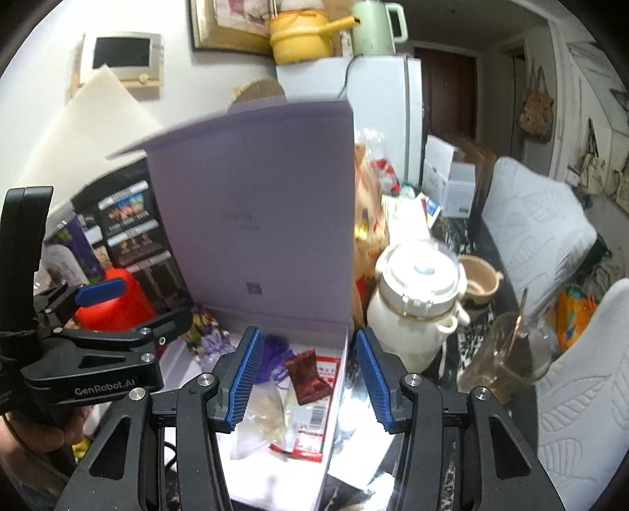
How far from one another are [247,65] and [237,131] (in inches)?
30.31

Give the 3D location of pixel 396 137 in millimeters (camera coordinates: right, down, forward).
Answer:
(295, -445, 703)

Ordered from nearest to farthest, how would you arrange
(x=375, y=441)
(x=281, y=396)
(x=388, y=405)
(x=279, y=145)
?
(x=388, y=405) < (x=279, y=145) < (x=375, y=441) < (x=281, y=396)

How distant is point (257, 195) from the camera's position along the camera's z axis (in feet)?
0.68

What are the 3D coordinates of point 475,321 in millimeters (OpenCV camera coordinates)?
(265, 85, 315)

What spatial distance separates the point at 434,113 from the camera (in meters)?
2.57

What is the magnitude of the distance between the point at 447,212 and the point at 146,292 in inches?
27.15

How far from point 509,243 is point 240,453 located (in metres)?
0.66

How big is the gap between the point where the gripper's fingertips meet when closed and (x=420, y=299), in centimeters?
10.6

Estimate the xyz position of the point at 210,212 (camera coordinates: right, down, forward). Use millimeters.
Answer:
(-101, -56, 228)

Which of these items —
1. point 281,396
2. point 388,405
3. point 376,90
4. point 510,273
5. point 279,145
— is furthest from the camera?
point 376,90

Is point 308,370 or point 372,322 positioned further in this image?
point 308,370

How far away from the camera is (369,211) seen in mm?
200

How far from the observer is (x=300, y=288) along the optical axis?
10.18 inches

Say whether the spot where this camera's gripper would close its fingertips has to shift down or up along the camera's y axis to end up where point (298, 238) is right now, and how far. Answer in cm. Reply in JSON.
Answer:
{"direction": "up", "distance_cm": 6.4}

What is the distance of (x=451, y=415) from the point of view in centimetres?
6.2

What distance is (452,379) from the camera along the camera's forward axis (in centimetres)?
25.3

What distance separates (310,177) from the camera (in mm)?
187

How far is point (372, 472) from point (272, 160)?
0.31m

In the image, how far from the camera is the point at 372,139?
512 mm

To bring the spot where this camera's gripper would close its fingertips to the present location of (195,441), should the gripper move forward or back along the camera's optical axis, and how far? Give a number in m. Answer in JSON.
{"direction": "back", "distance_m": 0.080}

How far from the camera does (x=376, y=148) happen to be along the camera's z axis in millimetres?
531

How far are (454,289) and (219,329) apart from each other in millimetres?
265

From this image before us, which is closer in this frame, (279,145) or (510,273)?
(279,145)

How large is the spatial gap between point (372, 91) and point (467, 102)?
121.05 inches

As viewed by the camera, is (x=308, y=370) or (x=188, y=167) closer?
(x=188, y=167)

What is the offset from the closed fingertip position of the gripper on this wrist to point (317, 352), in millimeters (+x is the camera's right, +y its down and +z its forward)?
(9, 74, 177)
